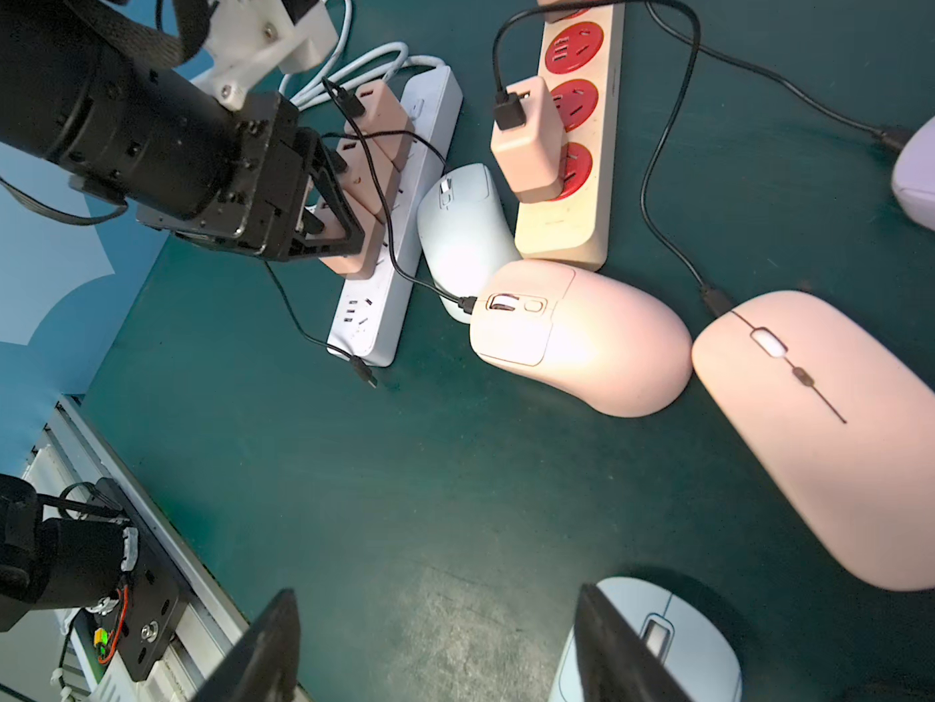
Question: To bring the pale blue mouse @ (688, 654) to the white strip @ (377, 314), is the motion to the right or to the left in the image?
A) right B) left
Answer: B

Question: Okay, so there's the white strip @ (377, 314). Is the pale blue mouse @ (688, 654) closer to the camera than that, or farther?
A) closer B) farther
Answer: A

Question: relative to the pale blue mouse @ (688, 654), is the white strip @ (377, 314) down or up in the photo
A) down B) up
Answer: B

